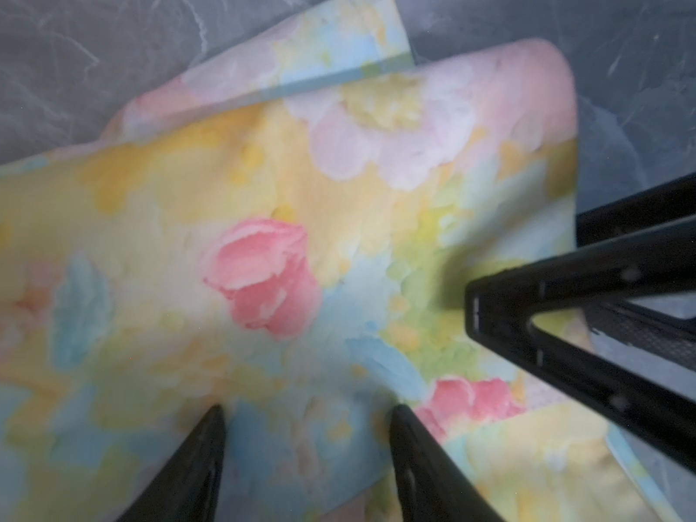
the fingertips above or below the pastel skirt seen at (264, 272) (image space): below
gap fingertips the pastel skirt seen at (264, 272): 49 mm
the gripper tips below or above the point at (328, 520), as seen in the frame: above
